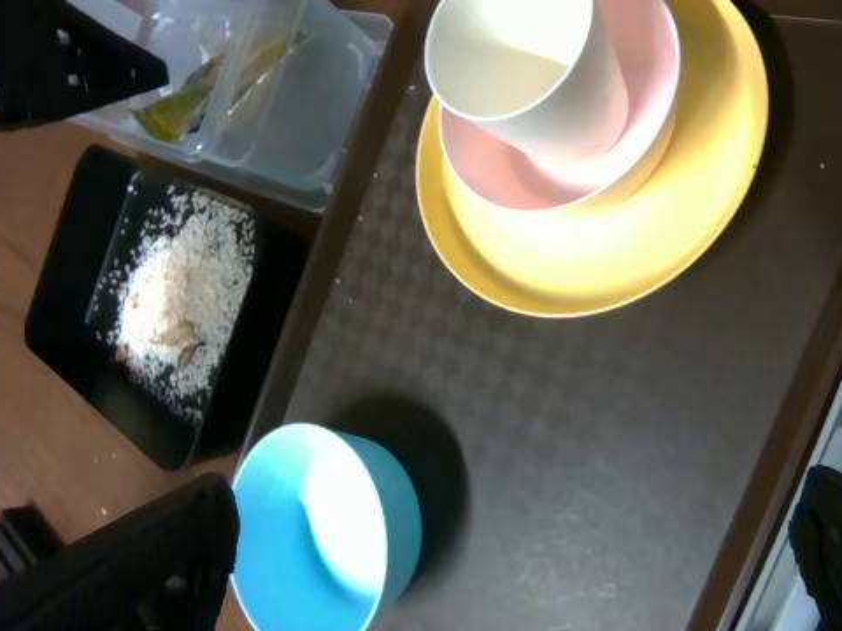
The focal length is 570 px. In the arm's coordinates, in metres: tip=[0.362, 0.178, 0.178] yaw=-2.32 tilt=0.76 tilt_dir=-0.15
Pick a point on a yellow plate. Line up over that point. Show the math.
Yellow plate: pixel (558, 263)
Spot straight below the gripper: (701, 456)
Offset right in the image ≈ -0.067 m
Offset up in the image ≈ 0.095 m
Image right, in the arm's axes = (cos(yaw), sin(yaw)) = (cos(-2.32), sin(-2.32)) = (-0.681, -0.732)
Image up, in the arm's axes = (-sin(yaw), cos(yaw)) = (0.732, -0.681)
Move = offset right × image right + offset up × image up = -0.067 × (-0.681, -0.732) + 0.095 × (0.732, -0.681) = (0.115, -0.016) m
New position = tip + move = (0.362, 0.178) + (0.115, -0.016) = (0.477, 0.162) m
Distance to move = √(0.115² + (-0.016)²) = 0.116 m
Already lined up (within 0.02 m)? 0.116 ≥ 0.02, so no
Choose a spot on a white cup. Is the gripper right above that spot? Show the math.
White cup: pixel (520, 53)
Spot straight below the gripper: (701, 456)
Offset right in the image ≈ -0.057 m
Offset up in the image ≈ 0.176 m
Image right, in the arm's axes = (cos(yaw), sin(yaw)) = (cos(-2.32), sin(-2.32)) = (-0.681, -0.732)
Image up, in the arm's axes = (-sin(yaw), cos(yaw)) = (0.732, -0.681)
Move = offset right × image right + offset up × image up = -0.057 × (-0.681, -0.732) + 0.176 × (0.732, -0.681) = (0.168, -0.078) m
New position = tip + move = (0.362, 0.178) + (0.168, -0.078) = (0.530, 0.100) m
Distance to move = √(0.168² + (-0.078)²) = 0.185 m
Lined up (within 0.02 m)? 0.185 ≥ 0.02, so no
